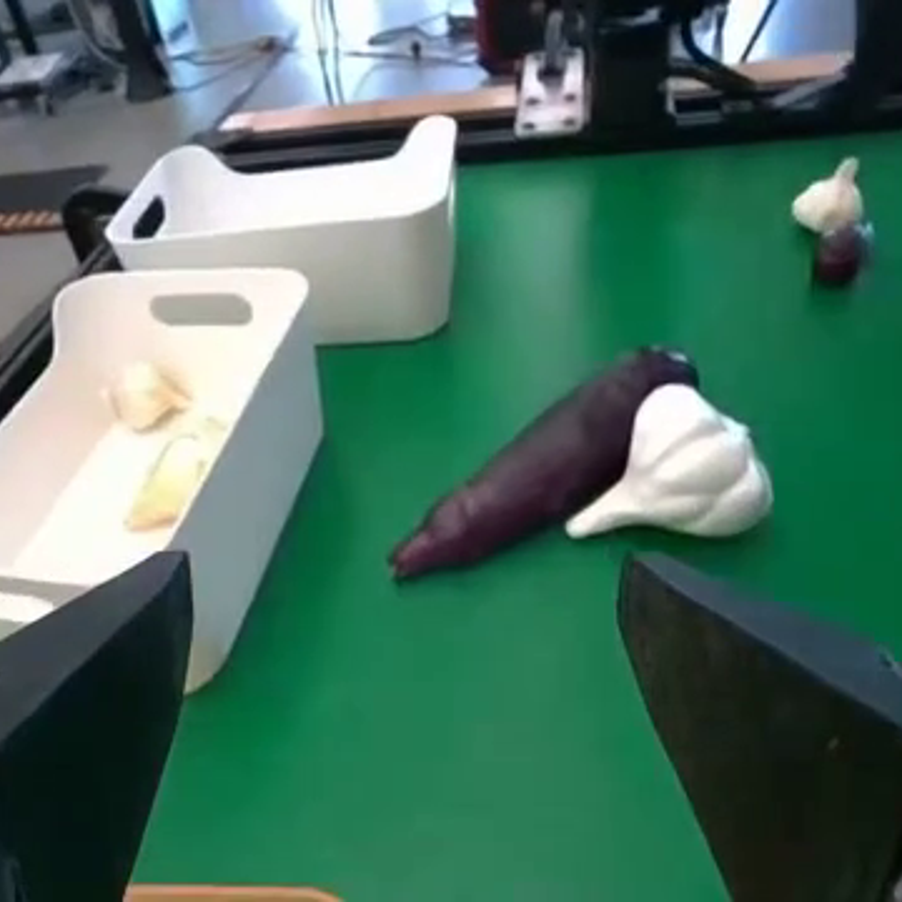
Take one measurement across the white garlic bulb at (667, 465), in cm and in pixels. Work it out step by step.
True size ~ 5.5 cm
Endpoints: (666, 387), (669, 530)
Size in pixels = sqrt((669 - 666)**2 + (530 - 387)**2) = 143 px
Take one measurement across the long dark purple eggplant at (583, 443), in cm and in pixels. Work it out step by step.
True size ~ 14.4 cm
Endpoints: (431, 570), (685, 359)
Size in pixels = sqrt((685 - 431)**2 + (570 - 359)**2) = 330 px
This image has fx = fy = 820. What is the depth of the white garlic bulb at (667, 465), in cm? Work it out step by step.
Distance = focal length * true size / size in pixels = 820 * 5.5 / 143 = 31.5 cm
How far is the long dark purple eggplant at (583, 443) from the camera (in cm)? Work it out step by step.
Distance = focal length * true size / size in pixels = 820 * 14.4 / 330 = 35.8 cm
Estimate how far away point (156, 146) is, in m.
3.344
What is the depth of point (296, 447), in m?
0.380
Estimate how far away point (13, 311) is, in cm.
252.9
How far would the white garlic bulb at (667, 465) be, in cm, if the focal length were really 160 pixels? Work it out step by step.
Distance = focal length * true size / size in pixels = 160 * 5.5 / 143 = 6.2 cm
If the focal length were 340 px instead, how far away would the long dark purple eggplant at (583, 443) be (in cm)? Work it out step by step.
Distance = focal length * true size / size in pixels = 340 * 14.4 / 330 = 14.8 cm
